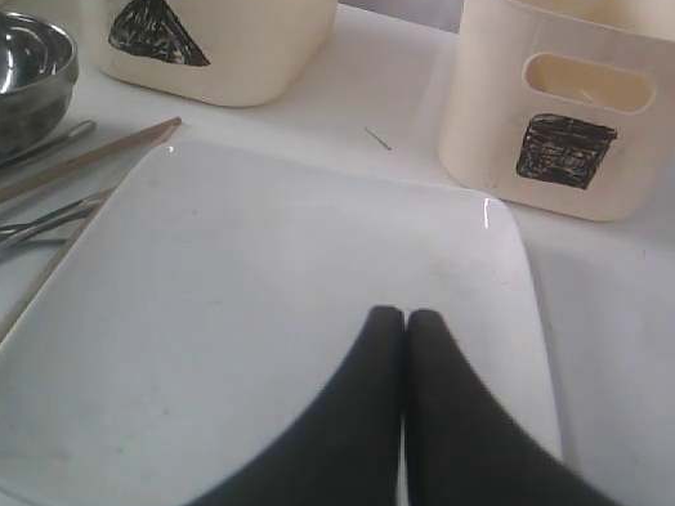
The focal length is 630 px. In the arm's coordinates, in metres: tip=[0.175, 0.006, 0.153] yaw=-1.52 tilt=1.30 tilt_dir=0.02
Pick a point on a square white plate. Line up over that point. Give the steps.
Square white plate: at (254, 312)
Where the gripper would land: below the picture
Gap right in the picture ≈ -0.048 m
Gap up in the picture ≈ 0.110 m
Picture right, in the arm's axes = (cos(yaw), sin(yaw)) = (cos(-1.52), sin(-1.52)) = (0.051, -0.999)
Picture up, in the arm's axes = (-sin(yaw), cos(yaw)) = (0.999, 0.051)
Move = gap right × picture right + gap up × picture up = -0.048 × (0.051, -0.999) + 0.110 × (0.999, 0.051) = (0.107, 0.054) m
Goal = tip + move = (0.175, 0.006) + (0.107, 0.054) = (0.282, 0.060) m
Length of the move = √(0.107² + 0.054²) = 0.120 m
Already lined up (within 0.02 m)? 0.120 ≥ 0.02, so no
